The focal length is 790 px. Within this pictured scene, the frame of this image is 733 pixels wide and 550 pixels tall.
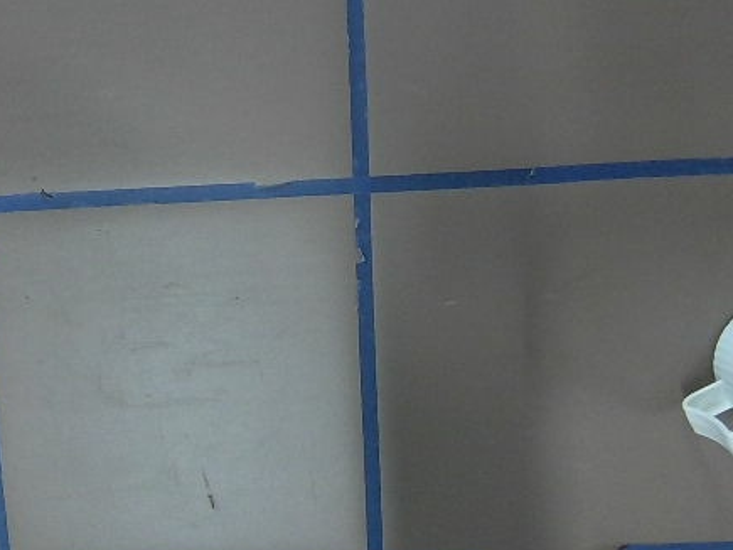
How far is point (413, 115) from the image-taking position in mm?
469

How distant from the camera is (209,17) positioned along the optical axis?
17.98 inches

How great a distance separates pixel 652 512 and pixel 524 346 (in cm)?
13.6

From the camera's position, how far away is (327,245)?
477 millimetres

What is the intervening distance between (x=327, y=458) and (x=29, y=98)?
284 millimetres

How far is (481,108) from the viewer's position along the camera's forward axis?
1.541ft

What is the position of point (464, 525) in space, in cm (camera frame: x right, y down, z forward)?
(6.2, 16.0, 50.3)

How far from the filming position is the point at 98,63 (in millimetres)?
458

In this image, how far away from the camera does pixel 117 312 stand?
47.8 centimetres

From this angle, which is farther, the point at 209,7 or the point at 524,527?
the point at 524,527

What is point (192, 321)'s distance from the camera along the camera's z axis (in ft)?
1.575

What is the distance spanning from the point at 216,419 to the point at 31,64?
9.46 inches

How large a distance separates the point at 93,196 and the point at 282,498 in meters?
0.222

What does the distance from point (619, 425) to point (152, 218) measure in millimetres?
315

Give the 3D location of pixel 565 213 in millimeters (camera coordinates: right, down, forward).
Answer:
(118, -37, 480)

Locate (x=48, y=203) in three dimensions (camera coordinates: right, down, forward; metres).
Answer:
(-0.193, -0.043, 0.468)

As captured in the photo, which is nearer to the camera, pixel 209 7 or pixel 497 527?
pixel 209 7

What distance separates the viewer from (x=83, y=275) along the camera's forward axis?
0.474 meters

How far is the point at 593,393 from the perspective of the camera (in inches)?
19.50

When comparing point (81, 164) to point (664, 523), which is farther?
point (664, 523)

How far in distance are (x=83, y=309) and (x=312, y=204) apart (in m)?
0.156
